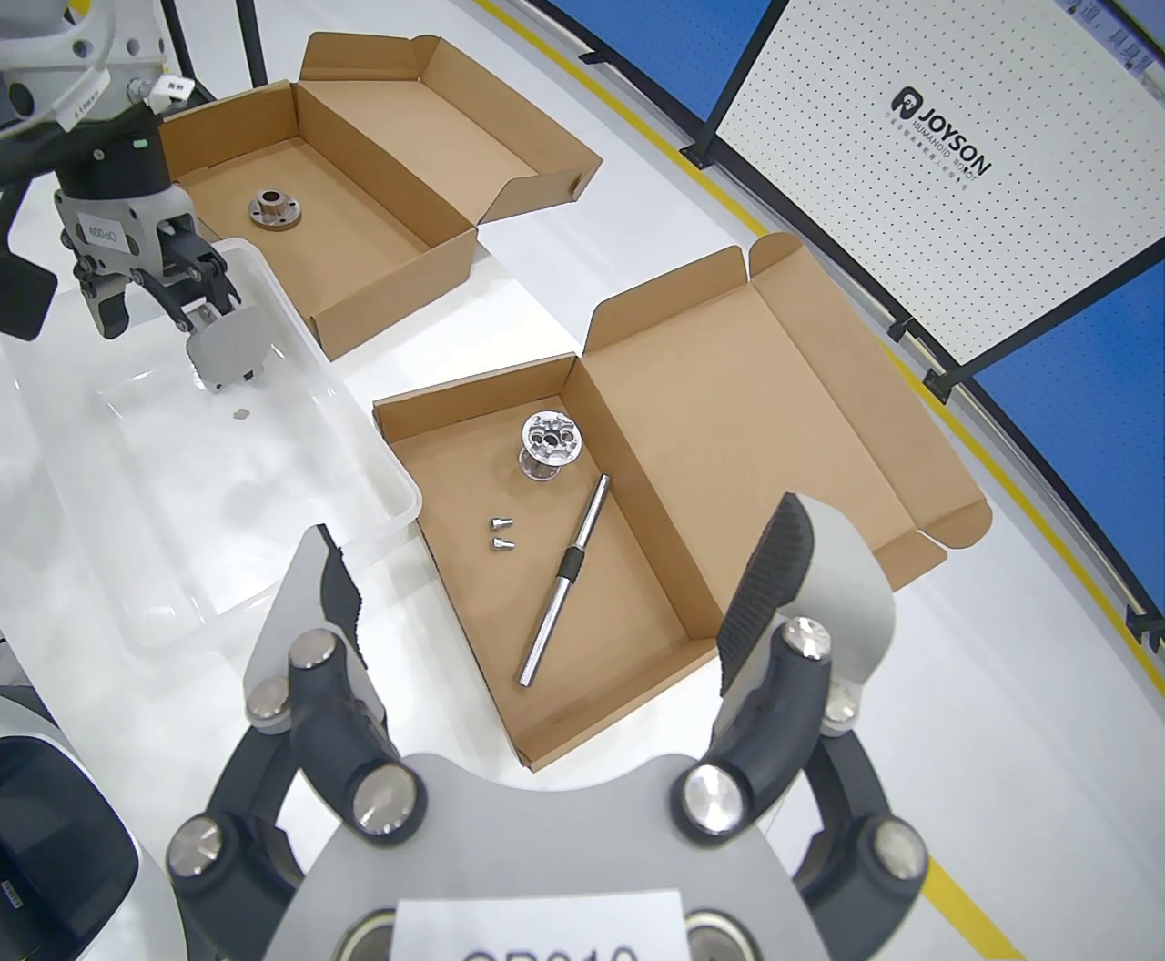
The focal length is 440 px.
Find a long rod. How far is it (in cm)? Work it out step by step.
Position in the image: (572, 559)
Edges: (525, 686), (604, 474)
Size in the image = √((604 − 525)² + (686 − 474)²) = 226 px
Physical size ≈ 21.1 cm
Depth = focal length × physical size ÷ size in the image = 440 × 21.1 ÷ 226 = 41.1 cm
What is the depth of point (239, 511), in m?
0.368
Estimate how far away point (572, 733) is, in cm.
32.9
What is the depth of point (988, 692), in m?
1.220
